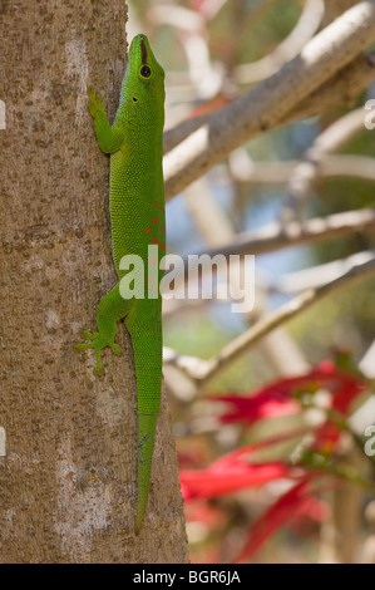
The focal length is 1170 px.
* **the green gecko - width:** 2.3cm
* **measured depth of the green gecko:** 54.7cm
* **length (the green gecko):** 23.0cm
